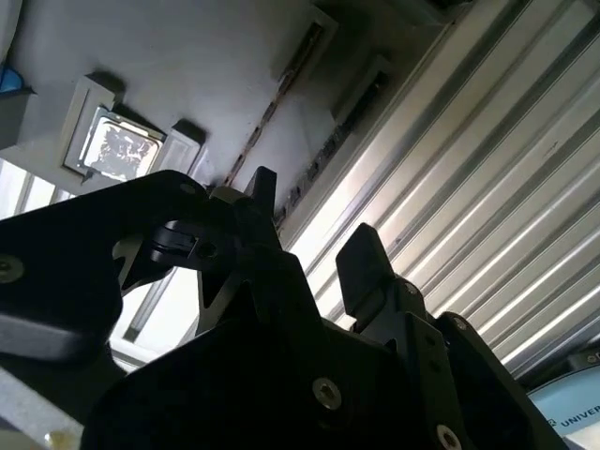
1. what depth is the spot at pixel (495,134) at
[inches] Answer in a sentence.
From the lens, the spot at pixel (495,134) is about 8.1 inches away.
2. How much is the distance from the spot at pixel (197,112) to the spot at pixel (495,134) (inches)? Answer in a sentence.
The 3D distance between the spot at pixel (197,112) and the spot at pixel (495,134) comes to 6.4 inches.
3. Camera-to-spot at pixel (197,112) range (inches)? Answer in a sentence.
From the viewpoint of this photo, the spot at pixel (197,112) is 7.6 inches away.
4. What distance separates the spot at pixel (417,325) from the camera (inches)? Answer in a sentence.
The z-distance from the camera to the spot at pixel (417,325) is 3.7 inches.
5. At what distance from the camera does the spot at pixel (518,108) appear (inches)? Answer in a sentence.
Seen from the camera, the spot at pixel (518,108) lies at a depth of 7.8 inches.
